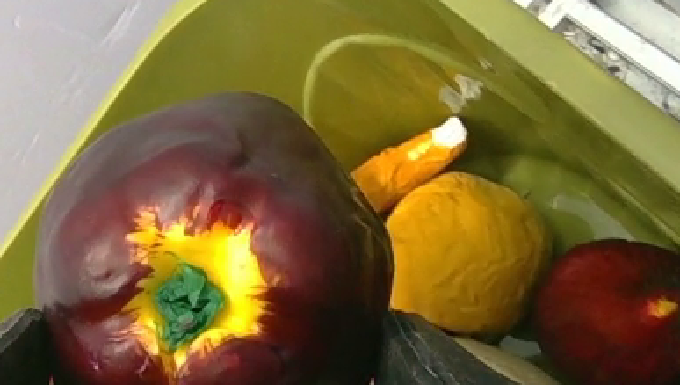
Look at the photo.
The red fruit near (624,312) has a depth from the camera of 22.4 centimeters.
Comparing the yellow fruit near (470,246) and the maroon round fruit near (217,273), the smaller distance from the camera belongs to the maroon round fruit.
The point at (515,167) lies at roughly 29.2 centimeters from the camera.
